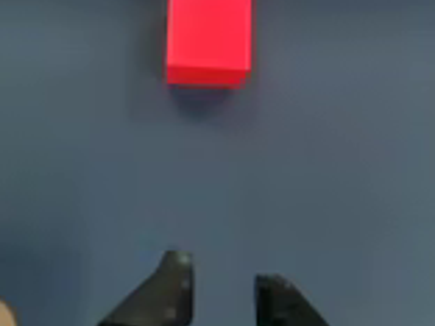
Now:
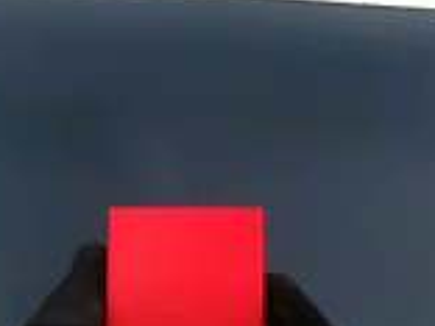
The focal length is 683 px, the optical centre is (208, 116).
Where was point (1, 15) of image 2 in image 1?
out of view
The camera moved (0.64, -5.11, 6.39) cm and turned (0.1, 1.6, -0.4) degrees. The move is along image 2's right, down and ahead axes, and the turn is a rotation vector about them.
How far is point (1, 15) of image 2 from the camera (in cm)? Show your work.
Match in image 1: out of view, so can't triangulate
Depth: about 21.9 cm
